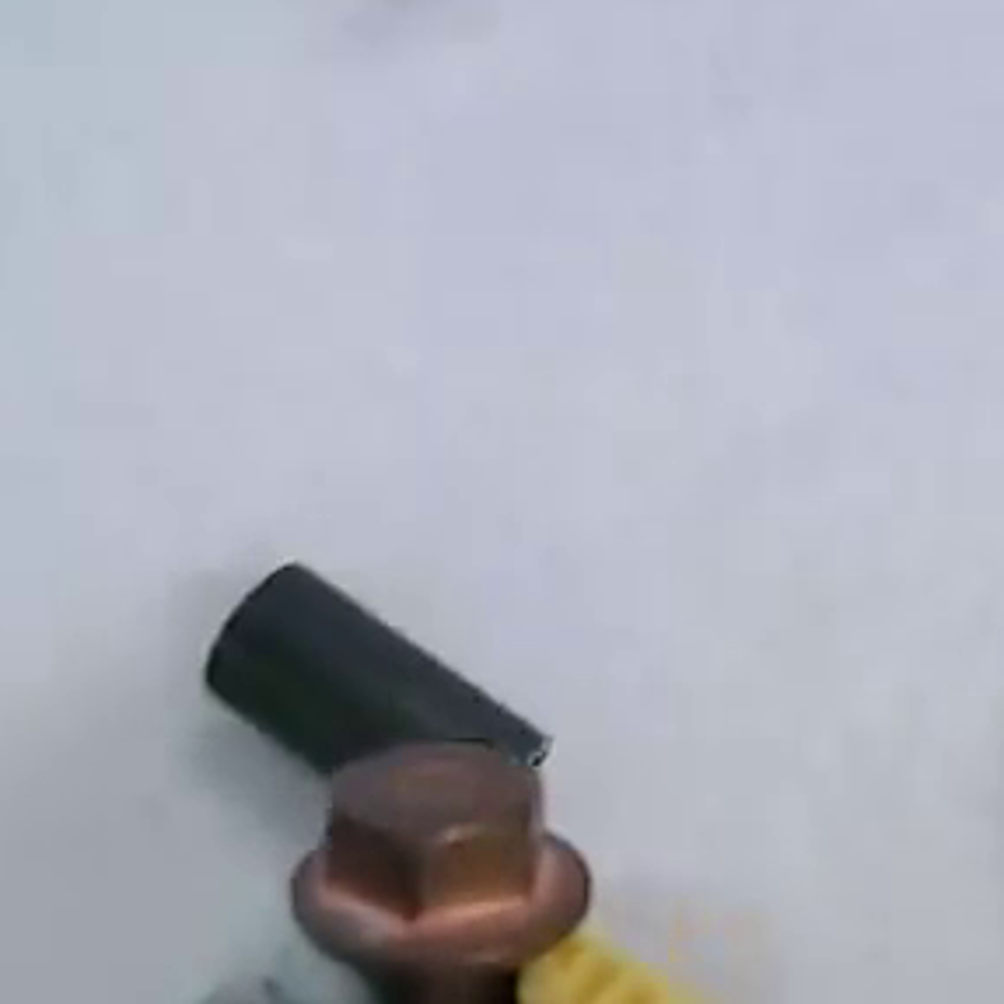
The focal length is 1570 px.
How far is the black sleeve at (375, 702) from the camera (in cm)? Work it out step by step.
True span ≈ 1.7 cm
Endpoints: (325, 773), (416, 645)
Span in the image = √((416 - 325)² + (773 - 645)²) = 157 px
Distance from the camera = focal length · true span / span in the image = 1570 · 1.7 / 157 = 17.0 cm
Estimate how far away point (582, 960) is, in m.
0.115
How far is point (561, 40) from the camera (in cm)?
20.2
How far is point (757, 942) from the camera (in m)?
0.177
